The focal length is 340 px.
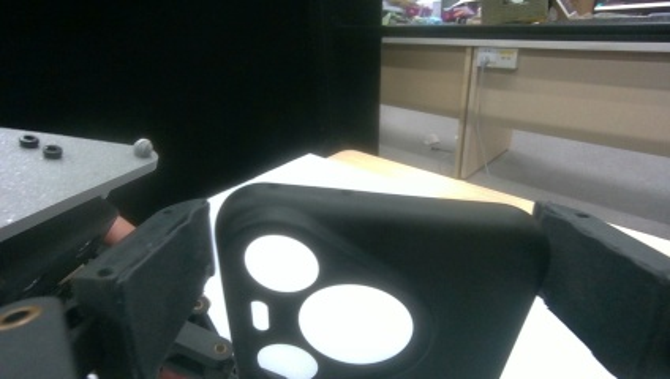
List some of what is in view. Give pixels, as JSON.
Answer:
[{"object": "case", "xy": [395, 243]}]

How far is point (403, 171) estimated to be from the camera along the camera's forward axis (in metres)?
0.568

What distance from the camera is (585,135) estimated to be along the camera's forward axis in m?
1.368

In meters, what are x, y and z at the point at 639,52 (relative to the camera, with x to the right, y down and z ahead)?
(1.025, -0.462, 1.153)

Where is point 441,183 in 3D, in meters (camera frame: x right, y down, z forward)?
(0.162, -0.009, 0.522)

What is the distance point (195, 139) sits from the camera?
1199mm

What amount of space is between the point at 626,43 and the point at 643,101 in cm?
40.6

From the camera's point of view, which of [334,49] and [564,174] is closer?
[334,49]

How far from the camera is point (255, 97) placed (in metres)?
1.352

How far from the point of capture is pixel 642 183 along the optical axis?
1.645m

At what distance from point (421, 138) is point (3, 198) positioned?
238.1 cm

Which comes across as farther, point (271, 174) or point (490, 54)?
point (490, 54)

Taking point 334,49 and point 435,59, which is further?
point 435,59

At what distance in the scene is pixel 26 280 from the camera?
0.104 m

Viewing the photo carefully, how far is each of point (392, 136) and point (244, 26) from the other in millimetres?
1412

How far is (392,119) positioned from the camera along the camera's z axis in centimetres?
268.2

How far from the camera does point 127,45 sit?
3.200 ft

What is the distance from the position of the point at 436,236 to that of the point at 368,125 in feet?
4.773
